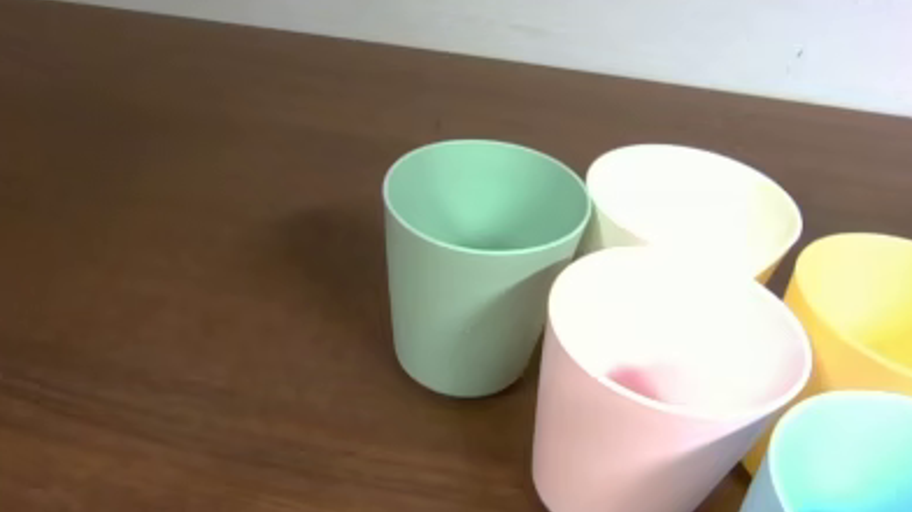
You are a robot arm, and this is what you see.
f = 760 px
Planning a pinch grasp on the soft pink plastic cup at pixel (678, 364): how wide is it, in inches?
Roughly 3.9 in.

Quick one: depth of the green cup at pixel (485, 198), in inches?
Estimated at 12.2 in.

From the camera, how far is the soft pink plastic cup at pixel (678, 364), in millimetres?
Roughly 271 mm from the viewpoint.

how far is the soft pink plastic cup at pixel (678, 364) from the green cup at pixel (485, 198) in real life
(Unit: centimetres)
Looks like 10.1 cm.

